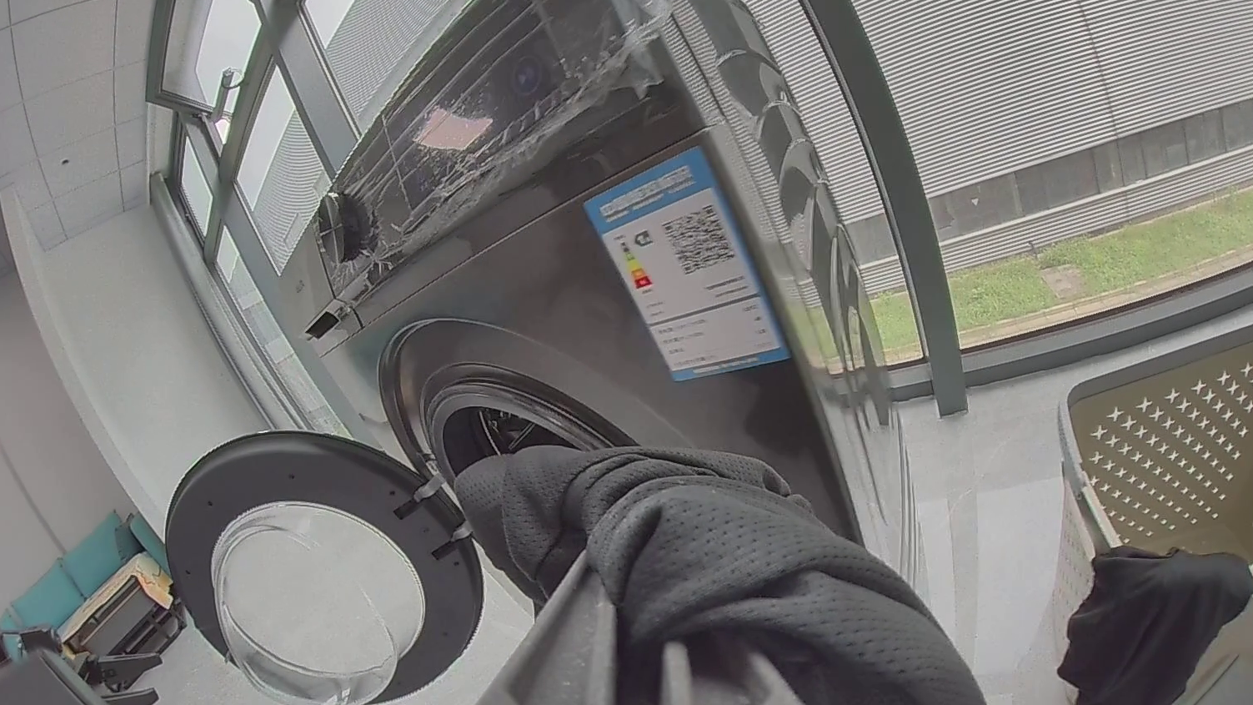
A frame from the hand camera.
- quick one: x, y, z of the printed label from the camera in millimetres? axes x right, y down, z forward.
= [18, -42, 197]
